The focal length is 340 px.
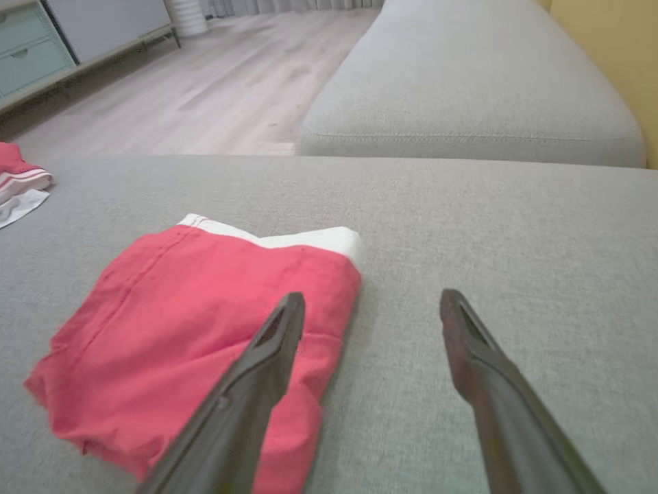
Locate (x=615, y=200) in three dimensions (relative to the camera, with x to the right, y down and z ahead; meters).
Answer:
(0.262, -0.044, 0.283)

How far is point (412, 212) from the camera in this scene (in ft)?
0.978

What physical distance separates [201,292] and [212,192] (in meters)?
0.196

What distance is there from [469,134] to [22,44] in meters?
2.281

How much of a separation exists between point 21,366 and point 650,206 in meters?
0.519

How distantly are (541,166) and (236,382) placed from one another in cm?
39.0

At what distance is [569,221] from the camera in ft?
0.863

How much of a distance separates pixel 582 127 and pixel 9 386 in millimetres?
676

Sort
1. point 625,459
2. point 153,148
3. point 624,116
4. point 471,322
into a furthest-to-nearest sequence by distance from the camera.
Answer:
point 153,148 > point 624,116 > point 625,459 > point 471,322

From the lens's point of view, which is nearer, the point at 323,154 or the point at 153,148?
the point at 323,154

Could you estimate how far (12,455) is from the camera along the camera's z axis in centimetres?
20.3

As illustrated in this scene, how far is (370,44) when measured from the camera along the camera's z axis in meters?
0.838

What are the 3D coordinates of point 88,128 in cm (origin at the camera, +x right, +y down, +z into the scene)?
(-114.4, -56.0, 175.3)

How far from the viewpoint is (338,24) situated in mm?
2752

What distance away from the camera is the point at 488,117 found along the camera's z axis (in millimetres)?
492

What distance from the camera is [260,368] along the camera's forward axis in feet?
0.261

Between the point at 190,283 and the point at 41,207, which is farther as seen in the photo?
the point at 41,207

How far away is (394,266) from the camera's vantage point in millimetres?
250

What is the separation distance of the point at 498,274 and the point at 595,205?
0.456ft

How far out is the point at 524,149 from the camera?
471mm

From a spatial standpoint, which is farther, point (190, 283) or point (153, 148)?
point (153, 148)

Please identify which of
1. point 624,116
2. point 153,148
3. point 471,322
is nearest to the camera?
point 471,322

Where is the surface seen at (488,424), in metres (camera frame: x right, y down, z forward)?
(0.034, 0.038, 0.066)
